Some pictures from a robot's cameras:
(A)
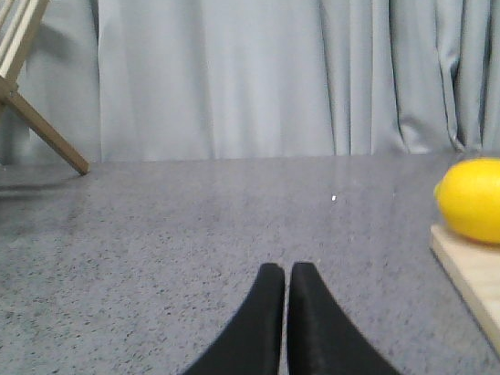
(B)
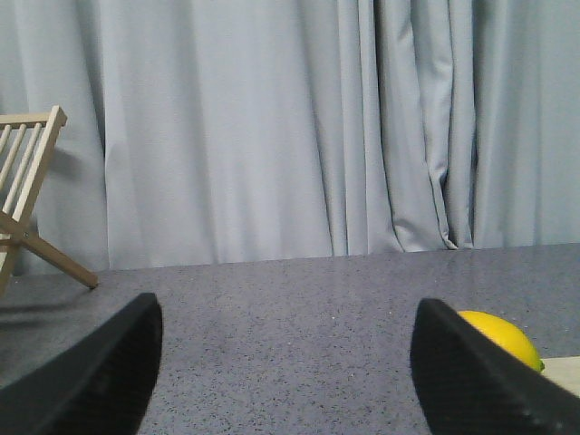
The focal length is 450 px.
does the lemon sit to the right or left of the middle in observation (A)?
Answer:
right
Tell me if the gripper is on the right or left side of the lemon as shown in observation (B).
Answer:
left
